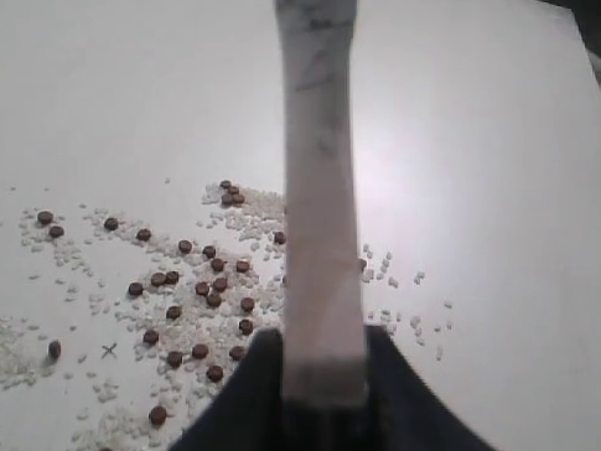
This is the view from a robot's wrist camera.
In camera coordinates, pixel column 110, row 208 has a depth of 36.7 cm.
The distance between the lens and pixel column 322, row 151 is 9.3 cm.
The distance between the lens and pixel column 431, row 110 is 53.5 cm.
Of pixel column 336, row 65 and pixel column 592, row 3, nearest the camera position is pixel column 336, row 65.
